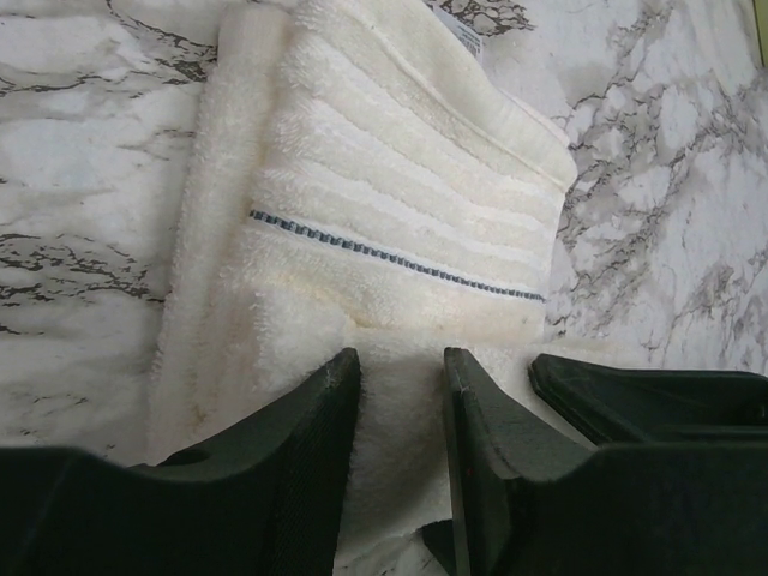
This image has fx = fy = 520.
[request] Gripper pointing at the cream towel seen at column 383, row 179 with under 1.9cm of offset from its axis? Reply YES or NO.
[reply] NO
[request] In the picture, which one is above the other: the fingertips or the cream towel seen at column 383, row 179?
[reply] The cream towel seen at column 383, row 179 appears above the fingertips in the picture.
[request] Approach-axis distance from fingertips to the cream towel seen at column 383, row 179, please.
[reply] Roughly 4.5cm ahead of the tips.
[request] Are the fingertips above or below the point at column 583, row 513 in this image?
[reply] In the image, the fingertips are above the point at column 583, row 513.
